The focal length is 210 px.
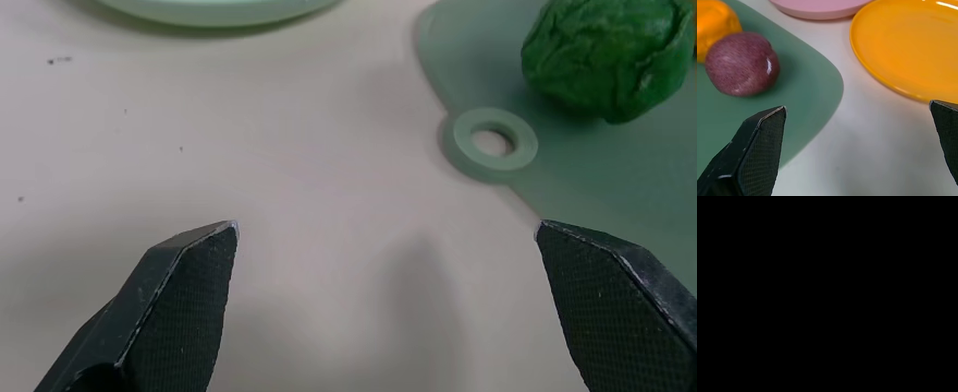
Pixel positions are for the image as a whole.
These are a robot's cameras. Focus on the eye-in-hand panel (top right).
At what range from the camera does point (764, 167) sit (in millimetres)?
72

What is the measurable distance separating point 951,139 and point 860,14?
236mm

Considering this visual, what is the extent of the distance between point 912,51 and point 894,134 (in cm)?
12.1

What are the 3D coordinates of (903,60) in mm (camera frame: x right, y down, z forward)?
(90, -44, 243)

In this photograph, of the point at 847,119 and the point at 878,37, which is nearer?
the point at 847,119

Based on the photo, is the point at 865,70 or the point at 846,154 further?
the point at 865,70

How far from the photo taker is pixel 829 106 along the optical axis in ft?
0.682

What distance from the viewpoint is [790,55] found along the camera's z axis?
257 mm

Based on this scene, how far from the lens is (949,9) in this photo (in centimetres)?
29.7

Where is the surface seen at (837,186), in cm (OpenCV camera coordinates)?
(0.8, 6.9, 16.2)

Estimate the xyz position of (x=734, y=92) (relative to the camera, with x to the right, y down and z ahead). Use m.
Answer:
(-0.080, -0.005, 0.185)

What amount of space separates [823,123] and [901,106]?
8.0cm

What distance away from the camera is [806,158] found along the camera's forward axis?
17.6 centimetres

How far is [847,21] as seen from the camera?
0.303 meters

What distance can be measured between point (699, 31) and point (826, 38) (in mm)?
145

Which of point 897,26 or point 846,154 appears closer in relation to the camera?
point 846,154

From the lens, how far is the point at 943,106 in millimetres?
86

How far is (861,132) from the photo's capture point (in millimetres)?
191

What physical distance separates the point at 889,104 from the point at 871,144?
51 mm

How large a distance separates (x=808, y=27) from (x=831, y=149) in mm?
189

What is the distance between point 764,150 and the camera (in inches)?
2.87
